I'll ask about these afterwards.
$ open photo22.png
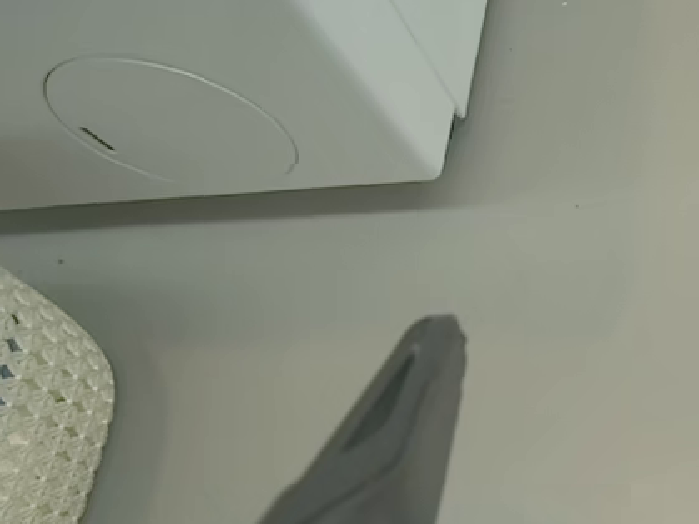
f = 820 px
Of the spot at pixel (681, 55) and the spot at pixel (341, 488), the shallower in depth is the spot at pixel (341, 488).
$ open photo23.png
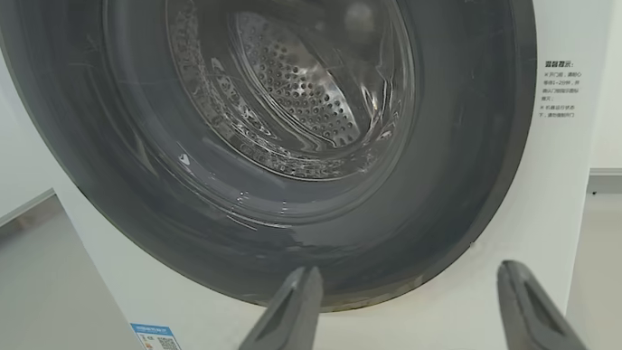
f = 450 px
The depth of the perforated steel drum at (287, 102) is 19 inches.
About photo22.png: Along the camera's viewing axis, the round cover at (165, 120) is 17 inches out.
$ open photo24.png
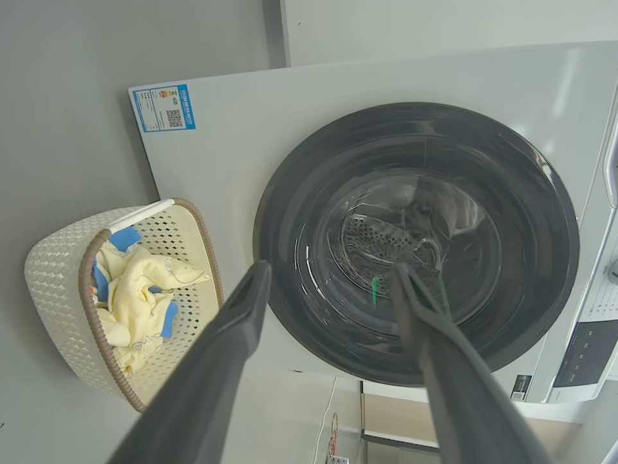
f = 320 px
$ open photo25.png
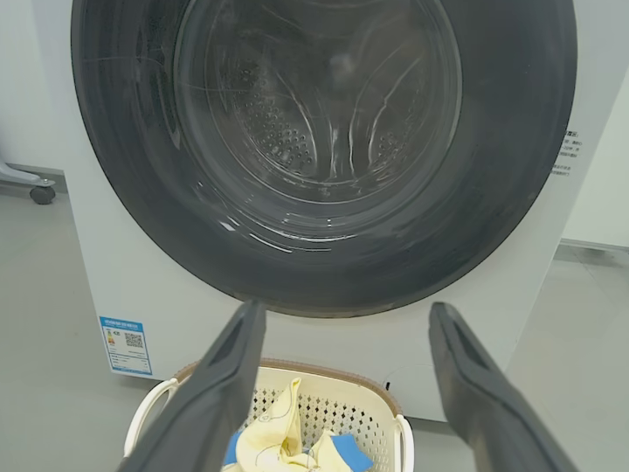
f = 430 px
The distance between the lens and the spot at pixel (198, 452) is 3 inches.
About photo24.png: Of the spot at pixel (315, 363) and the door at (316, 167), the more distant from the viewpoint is the spot at pixel (315, 363).
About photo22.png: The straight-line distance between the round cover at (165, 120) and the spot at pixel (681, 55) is 10 inches.
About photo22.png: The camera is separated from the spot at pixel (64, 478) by 17 inches.
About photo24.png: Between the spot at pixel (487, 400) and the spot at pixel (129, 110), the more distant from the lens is the spot at pixel (129, 110).
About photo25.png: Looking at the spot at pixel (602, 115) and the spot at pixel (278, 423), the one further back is the spot at pixel (278, 423).
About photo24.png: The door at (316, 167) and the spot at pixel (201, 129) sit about 8 inches from each other.
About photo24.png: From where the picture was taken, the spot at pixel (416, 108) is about 15 inches away.
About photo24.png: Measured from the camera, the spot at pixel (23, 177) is 17 inches away.
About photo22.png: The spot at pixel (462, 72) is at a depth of 17 inches.
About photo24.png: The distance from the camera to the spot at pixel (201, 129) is 20 inches.
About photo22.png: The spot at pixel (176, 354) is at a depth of 19 inches.
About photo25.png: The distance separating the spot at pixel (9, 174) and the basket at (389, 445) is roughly 53 inches.
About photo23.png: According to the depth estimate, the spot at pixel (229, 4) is 18 inches from the camera.
